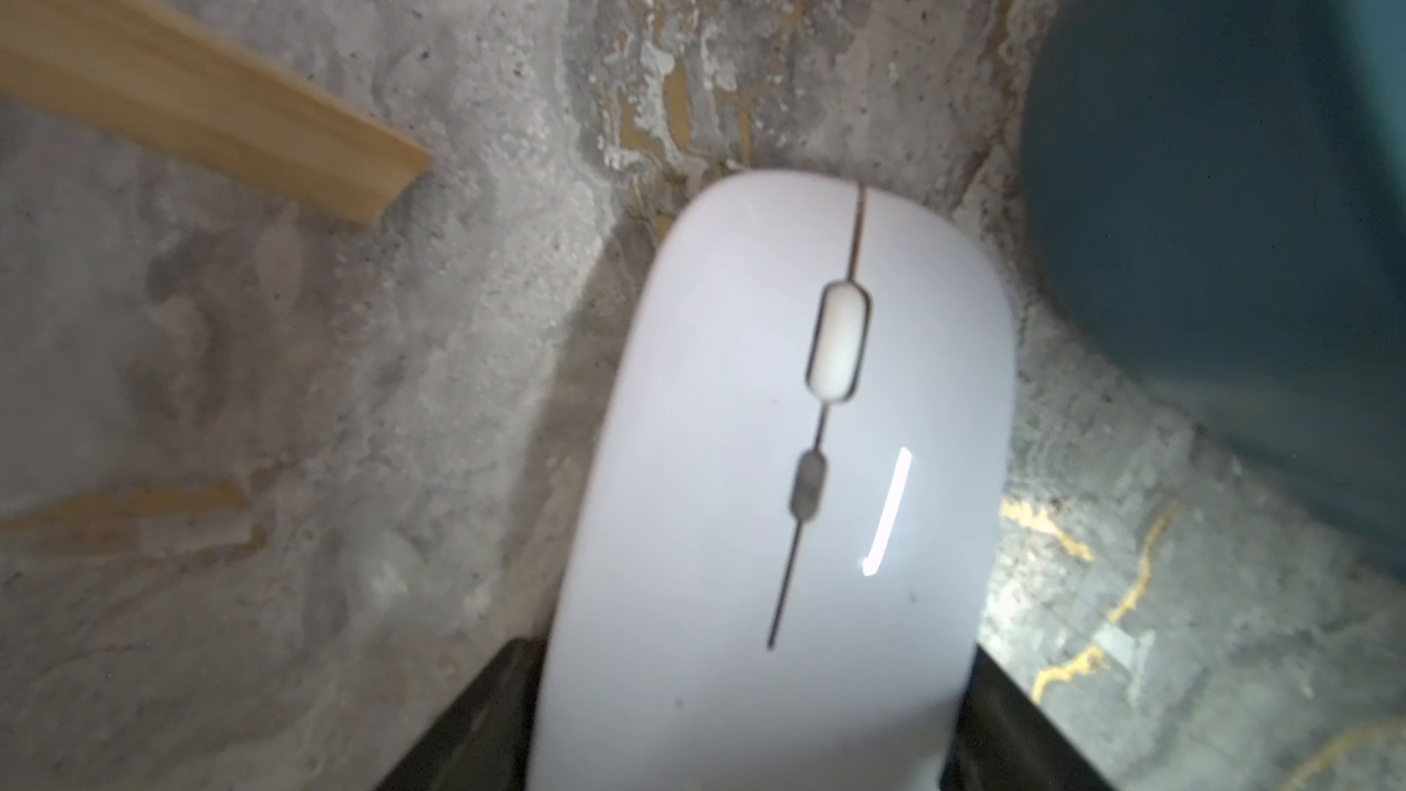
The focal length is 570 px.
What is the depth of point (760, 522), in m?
0.074
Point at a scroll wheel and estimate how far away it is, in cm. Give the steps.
Pixel: (840, 332)
Opposite edges: (827, 402), (850, 282)
Size in the image = sqrt((850 - 827)**2 + (402 - 282)**2) = 122 px
True size ~ 1.5 cm
Distance = focal length * true size / size in the image = 570 * 1.5 / 122 = 7.0 cm
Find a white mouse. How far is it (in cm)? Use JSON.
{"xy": [772, 599], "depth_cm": 7.4}
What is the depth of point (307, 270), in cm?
9.6
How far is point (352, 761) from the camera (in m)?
0.095
